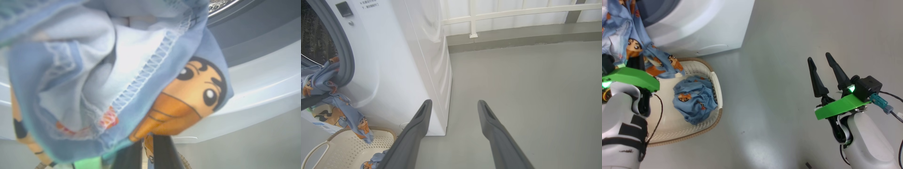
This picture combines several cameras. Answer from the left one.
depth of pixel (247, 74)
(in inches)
5.7 inches

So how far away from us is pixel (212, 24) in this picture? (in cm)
13.9 centimetres

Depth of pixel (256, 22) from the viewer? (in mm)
101 millimetres

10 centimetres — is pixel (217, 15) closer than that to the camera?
nope

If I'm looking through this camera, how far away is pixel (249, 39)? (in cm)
10.4 centimetres

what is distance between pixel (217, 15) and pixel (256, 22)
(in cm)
5.1 centimetres

